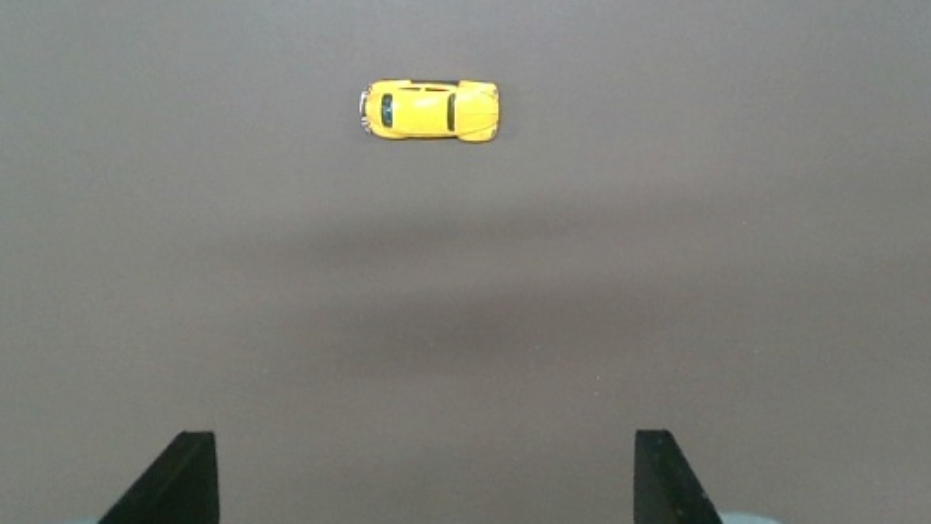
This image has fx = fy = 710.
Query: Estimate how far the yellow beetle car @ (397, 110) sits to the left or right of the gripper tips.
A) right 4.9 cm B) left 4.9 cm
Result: B
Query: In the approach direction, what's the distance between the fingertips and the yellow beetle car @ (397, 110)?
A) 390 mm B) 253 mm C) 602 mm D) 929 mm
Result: A
